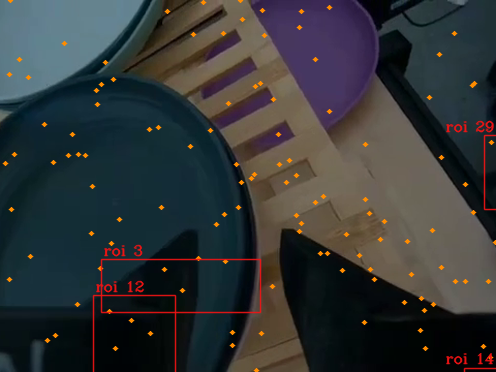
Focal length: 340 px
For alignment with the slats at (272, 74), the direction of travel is right.
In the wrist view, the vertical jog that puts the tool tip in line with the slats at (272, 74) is 5cm up.
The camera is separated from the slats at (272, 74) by 21cm.
